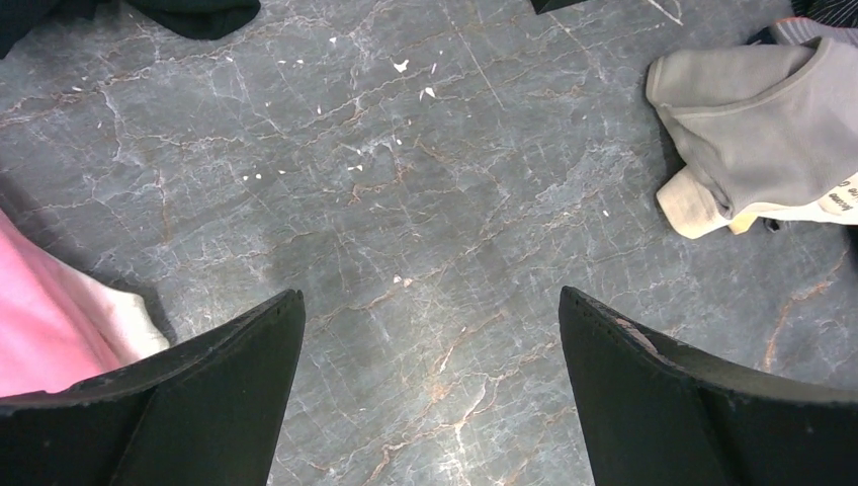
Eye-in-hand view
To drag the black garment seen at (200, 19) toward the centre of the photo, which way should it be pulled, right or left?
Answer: Right.
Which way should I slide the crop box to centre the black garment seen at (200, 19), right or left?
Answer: Left.
